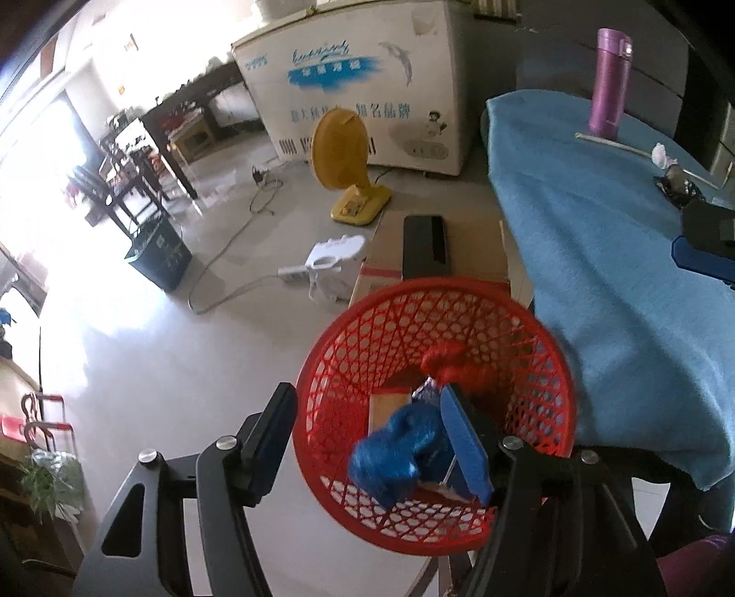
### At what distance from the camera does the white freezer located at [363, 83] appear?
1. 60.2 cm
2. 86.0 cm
2.

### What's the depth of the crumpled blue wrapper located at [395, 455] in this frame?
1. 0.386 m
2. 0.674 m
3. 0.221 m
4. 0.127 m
3.

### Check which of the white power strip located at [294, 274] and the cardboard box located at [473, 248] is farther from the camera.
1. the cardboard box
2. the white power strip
2.

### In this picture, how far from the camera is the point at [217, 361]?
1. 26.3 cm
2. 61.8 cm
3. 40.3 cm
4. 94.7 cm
4.

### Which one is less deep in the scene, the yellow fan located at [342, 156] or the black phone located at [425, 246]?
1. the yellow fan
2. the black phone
2.

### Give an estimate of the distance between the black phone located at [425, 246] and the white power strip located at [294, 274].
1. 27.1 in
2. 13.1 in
1.

